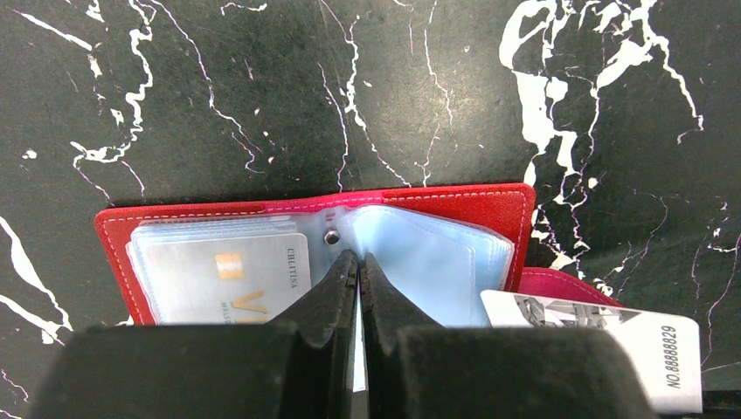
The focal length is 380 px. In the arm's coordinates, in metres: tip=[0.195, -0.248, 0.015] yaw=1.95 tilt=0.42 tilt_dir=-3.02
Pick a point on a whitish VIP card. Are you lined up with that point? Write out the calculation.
Whitish VIP card: at (225, 279)
Going straight down, the gripper lands at: (356, 254)
Gap right in the image ≈ -0.051 m
Gap up in the image ≈ -0.004 m
Image right, in the arm's axes = (cos(yaw), sin(yaw)) = (cos(1.95), sin(1.95)) = (-0.370, 0.929)
Image up, in the arm's axes = (-sin(yaw), cos(yaw)) = (-0.929, -0.370)
Move = gap right × image right + gap up × image up = -0.051 × (-0.370, 0.929) + (-0.004) × (-0.929, -0.370) = (0.023, -0.046) m
New position = tip + move = (0.195, -0.248) + (0.023, -0.046) = (0.218, -0.294) m
Length of the move = √(0.023² + (-0.046)²) = 0.051 m
Lined up (within 0.02 m)? 0.051 ≥ 0.02, so no
